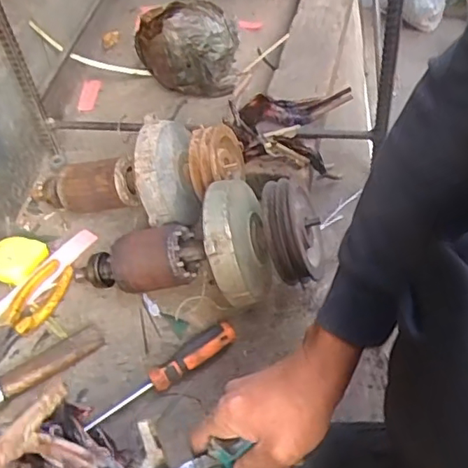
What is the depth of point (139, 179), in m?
0.671
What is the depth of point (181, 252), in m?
0.590
